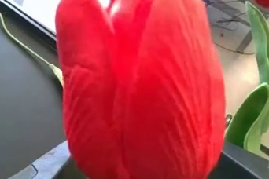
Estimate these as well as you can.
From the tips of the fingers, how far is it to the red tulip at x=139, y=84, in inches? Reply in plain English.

The distance separating the red tulip at x=139, y=84 from the fingertips is 2.1 in.

